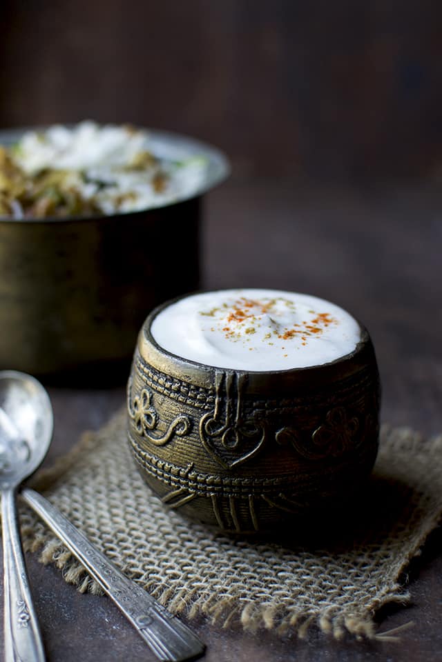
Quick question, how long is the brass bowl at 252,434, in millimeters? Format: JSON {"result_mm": 93}
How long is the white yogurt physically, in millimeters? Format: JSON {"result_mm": 81}
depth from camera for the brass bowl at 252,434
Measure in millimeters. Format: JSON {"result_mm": 444}
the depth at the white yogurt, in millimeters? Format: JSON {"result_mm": 464}
